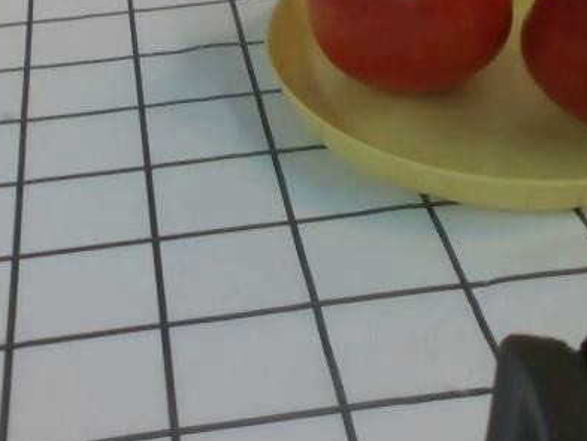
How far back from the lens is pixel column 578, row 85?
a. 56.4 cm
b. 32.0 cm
b

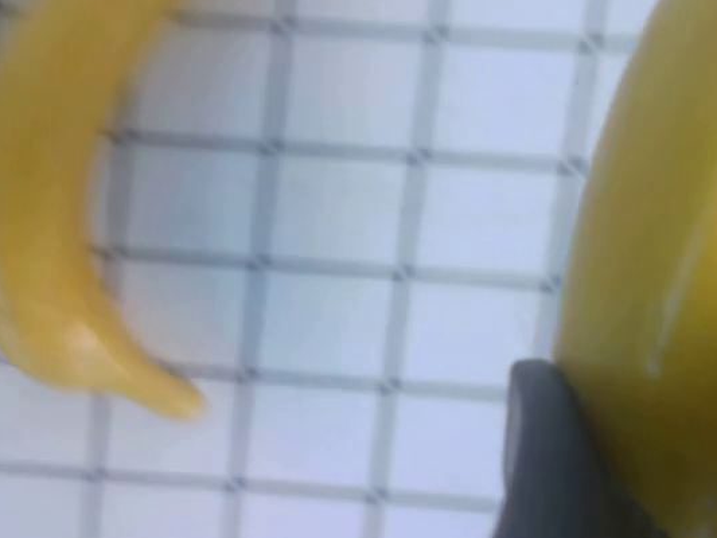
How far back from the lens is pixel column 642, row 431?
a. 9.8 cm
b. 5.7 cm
a

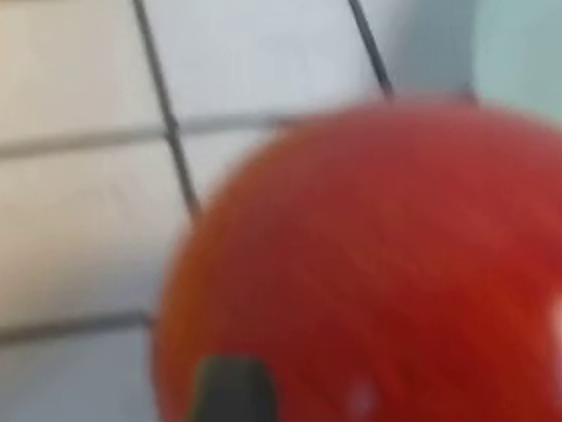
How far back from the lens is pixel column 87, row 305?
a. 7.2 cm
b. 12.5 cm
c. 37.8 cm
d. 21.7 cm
d

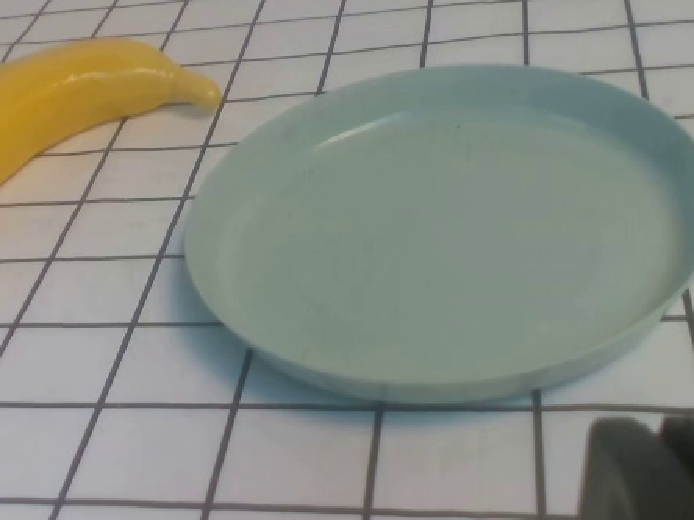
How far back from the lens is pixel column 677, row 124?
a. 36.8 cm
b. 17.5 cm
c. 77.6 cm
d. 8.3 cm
a

